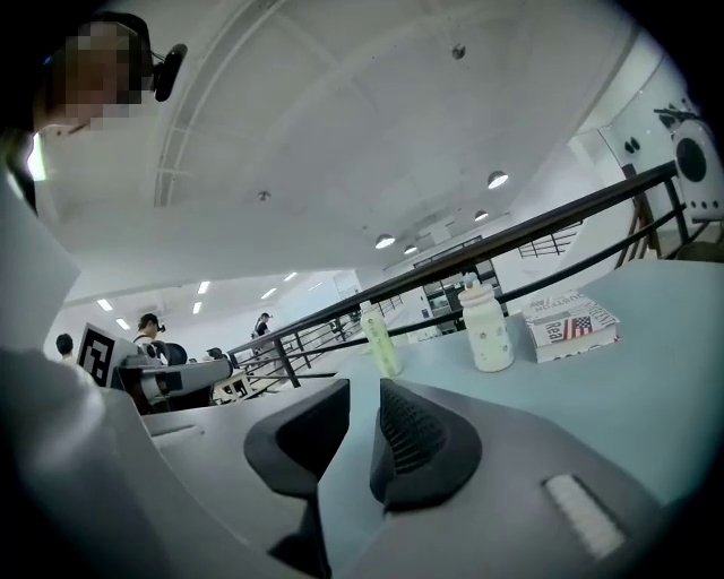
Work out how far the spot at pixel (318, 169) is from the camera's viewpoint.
Approx. 2.79 meters.
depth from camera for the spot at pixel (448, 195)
Approx. 4.83 meters.
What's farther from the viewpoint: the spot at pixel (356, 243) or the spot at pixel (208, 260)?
The spot at pixel (356, 243).
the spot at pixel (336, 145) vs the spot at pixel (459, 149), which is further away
The spot at pixel (459, 149).
